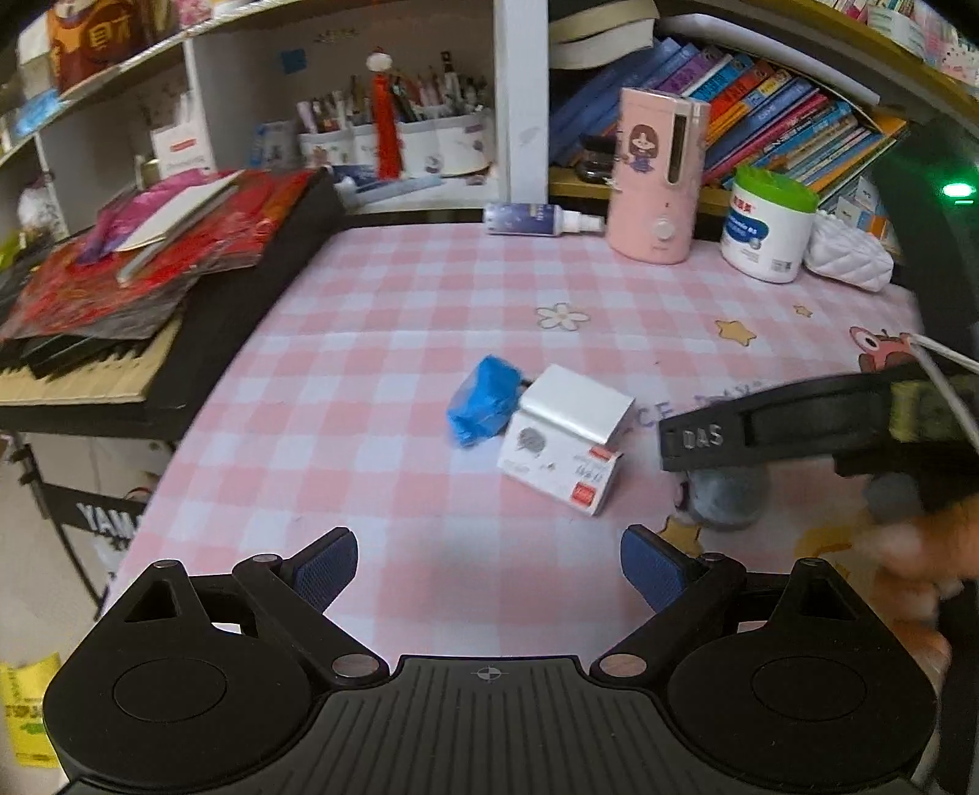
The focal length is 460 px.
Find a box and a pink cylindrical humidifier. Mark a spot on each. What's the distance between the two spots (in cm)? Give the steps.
Box: pixel (562, 465), depth ≈ 21.6 cm
Pink cylindrical humidifier: pixel (658, 172), depth ≈ 34.2 cm
Difference across the image ≈ 26.6 cm
Depth difference = 34.2 − 21.6 = 12.6 cm
Straight-line distance = √(difference across the image² + depth difference²) = √(26.6² + 12.6²) = 29.4 cm
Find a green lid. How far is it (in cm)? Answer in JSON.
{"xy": [776, 189], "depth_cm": 33.0}
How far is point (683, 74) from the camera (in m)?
0.391
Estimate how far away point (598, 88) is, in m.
0.423
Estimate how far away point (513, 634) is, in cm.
18.0
